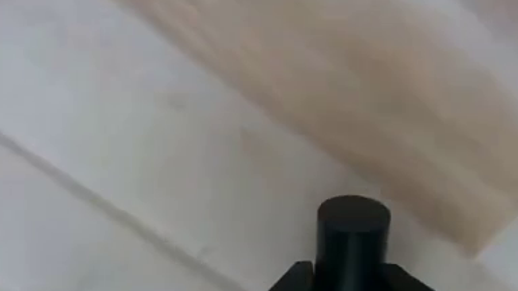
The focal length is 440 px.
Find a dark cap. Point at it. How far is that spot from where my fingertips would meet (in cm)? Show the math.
Where the fingertips would meet: pixel (348, 280), depth ≈ 10.9 cm
Dark cap: pixel (354, 217), depth ≈ 9.1 cm
Forward = object depth − fingertip depth = 9.1 − 10.9 = -1.8 cm
Right of the fingertips ≈ -0.1 cm
Down from the fingertips ≈ -1.6 cm
Straight-line distance = √(forward² + right² + down²) = √((-1.8)² + (-0.1)² + (-1.6)²) = 2.4 cm
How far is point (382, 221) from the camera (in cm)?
9.1
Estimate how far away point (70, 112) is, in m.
0.107
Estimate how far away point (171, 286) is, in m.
0.122
